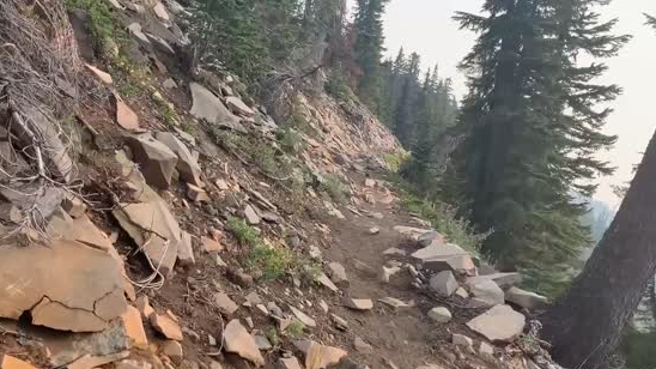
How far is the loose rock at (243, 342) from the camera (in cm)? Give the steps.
Edge pixels: (225, 324), (262, 365)
True size: about 40.2 cm
Size in pixels = sqrt((262 - 225)^2 + (365 - 324)^2) = 55 px
Focal length: about 570 px
Depth = focal length * true size / size in pixels = 570 * 40.2 / 55 = 416.6 cm
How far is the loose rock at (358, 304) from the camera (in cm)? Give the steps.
Edge pixels: (345, 304), (373, 304)
True size: about 29.9 cm
Size in pixels = 373 - 345 = 28 px
Depth = focal length * true size / size in pixels = 570 * 29.9 / 28 = 608.7 cm
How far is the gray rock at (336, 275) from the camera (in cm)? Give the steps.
Edge pixels: (332, 261), (342, 285)
True size: about 29.8 cm
Size in pixels = sqrt((342 - 332)^2 + (285 - 261)^2) = 26 px
Depth = focal length * true size / size in pixels = 570 * 29.8 / 26 = 653.3 cm
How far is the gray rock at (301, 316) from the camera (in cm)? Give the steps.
Edge pixels: (288, 307), (316, 326)
True size: about 29.7 cm
Size in pixels = sqrt((316 - 288)^2 + (326 - 307)^2) = 34 px
Depth = focal length * true size / size in pixels = 570 * 29.7 / 34 = 497.9 cm
